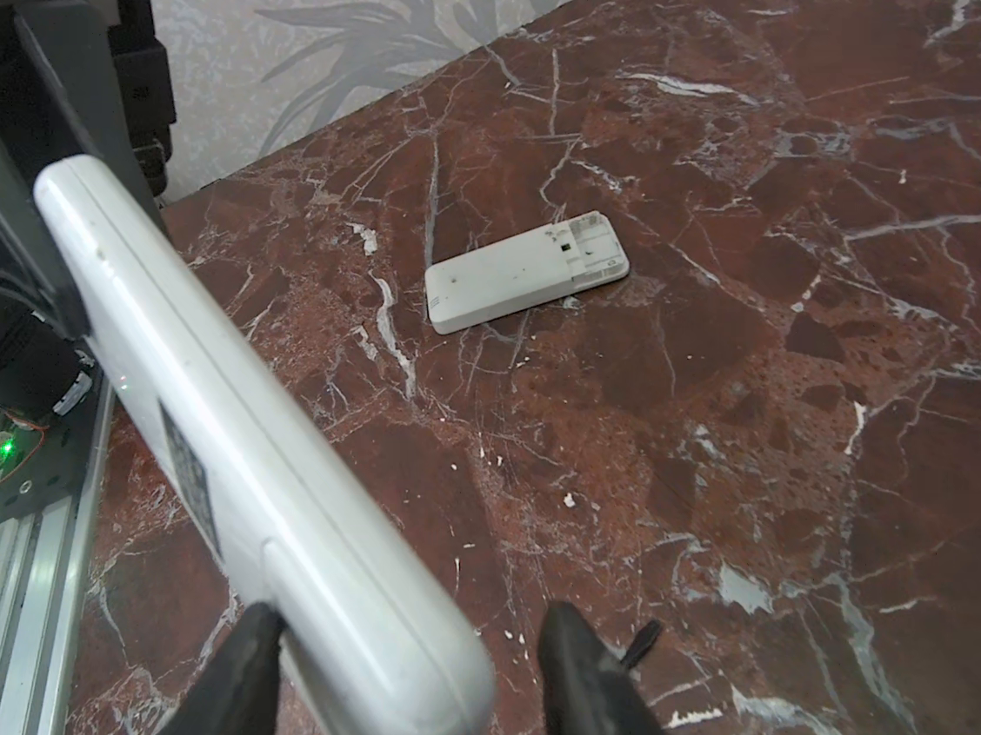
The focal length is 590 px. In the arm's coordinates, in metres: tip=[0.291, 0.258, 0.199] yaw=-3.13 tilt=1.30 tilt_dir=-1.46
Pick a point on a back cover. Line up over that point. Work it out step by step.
Back cover: pixel (366, 634)
Going straight down, the gripper lands at: (396, 629)
Offset right in the picture ≈ 0.002 m
Offset up in the picture ≈ -0.007 m
Picture right, in the arm's axes = (cos(yaw), sin(yaw)) = (cos(-3.13), sin(-3.13)) = (-1.000, -0.012)
Picture up, in the arm's axes = (-sin(yaw), cos(yaw)) = (0.012, -1.000)
Move = offset right × picture right + offset up × picture up = 0.002 × (-1.000, -0.012) + (-0.007) × (0.012, -1.000) = (-0.002, 0.007) m
New position = tip + move = (0.291, 0.258) + (-0.002, 0.007) = (0.289, 0.265) m
Distance to move = √((-0.002)² + 0.007²) = 0.007 m
Lined up before moving (within 0.02 m)? 0.007 < 0.02, so yes
